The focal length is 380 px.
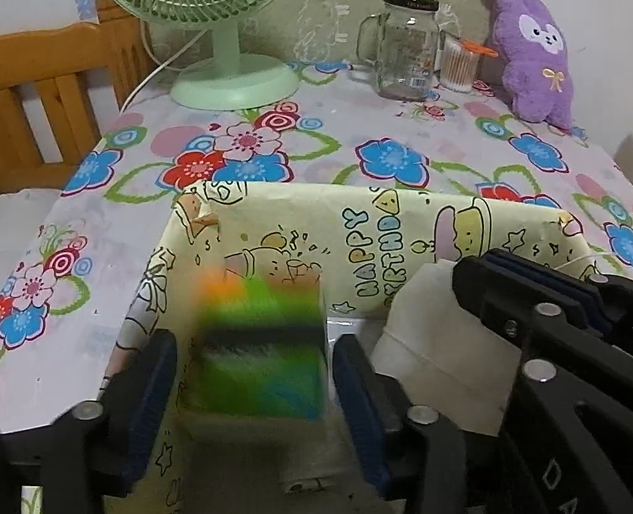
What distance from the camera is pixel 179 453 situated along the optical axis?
0.13 m

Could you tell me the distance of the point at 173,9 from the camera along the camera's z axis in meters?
0.30

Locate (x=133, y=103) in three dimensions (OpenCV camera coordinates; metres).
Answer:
(-0.238, -0.206, 0.433)

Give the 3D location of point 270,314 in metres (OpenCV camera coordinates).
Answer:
(-0.020, 0.025, 0.166)

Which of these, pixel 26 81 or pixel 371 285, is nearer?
pixel 371 285

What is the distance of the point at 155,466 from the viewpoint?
0.11 metres

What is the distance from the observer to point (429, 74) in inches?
17.24

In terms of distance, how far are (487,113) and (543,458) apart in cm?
51.9

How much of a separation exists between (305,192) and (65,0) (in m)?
0.60

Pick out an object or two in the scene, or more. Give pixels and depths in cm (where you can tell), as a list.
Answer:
- green tissue pack [260, 347]
- cartoon-print storage box [396, 236]: 17.4 cm

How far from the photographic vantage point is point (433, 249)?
0.18 m

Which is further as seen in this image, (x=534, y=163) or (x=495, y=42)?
(x=495, y=42)

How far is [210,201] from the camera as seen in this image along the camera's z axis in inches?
6.30

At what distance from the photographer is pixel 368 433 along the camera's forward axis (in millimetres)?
81

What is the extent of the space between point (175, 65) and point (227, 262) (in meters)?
0.50

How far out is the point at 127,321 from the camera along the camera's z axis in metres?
0.11

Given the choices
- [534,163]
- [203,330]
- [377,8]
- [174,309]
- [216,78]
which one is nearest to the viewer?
[174,309]

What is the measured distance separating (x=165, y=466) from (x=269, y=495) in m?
0.06
